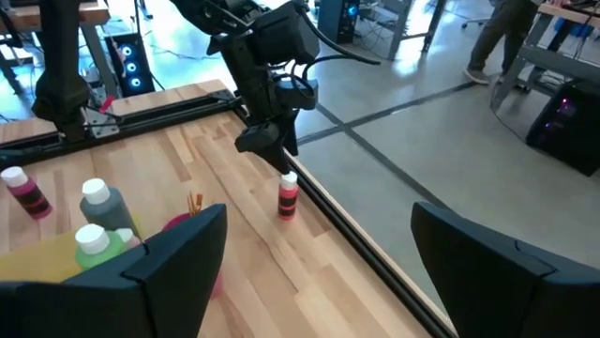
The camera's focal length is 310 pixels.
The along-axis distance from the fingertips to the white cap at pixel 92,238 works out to 18 cm.
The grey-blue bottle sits 39 cm from the gripper's fingertips.
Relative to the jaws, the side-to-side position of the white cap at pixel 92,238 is 23 cm to the left.
